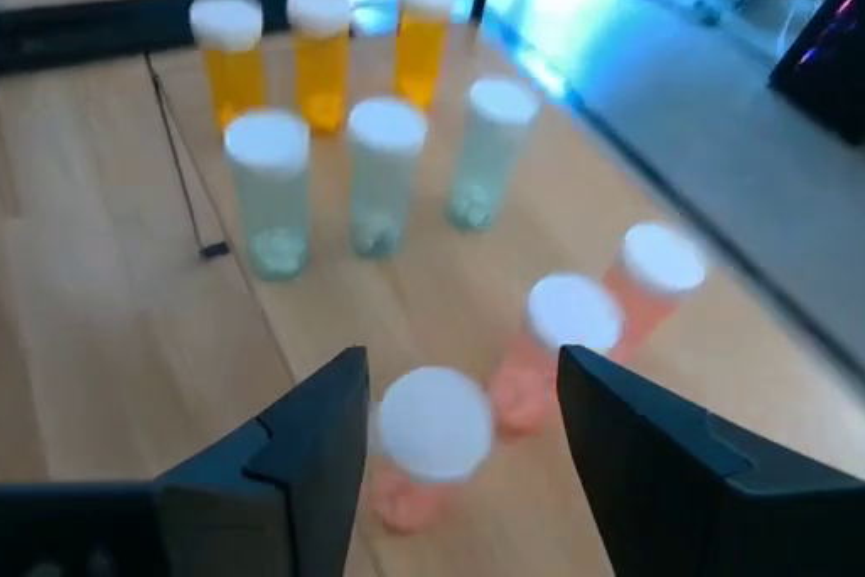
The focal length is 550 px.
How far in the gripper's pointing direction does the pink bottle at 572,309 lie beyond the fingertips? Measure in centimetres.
Around 4.0cm to go.

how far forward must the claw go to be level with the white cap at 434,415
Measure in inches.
I'd say 0.4in.

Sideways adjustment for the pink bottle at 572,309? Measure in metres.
Something like 0.031m to the right.

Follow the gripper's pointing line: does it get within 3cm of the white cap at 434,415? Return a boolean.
True

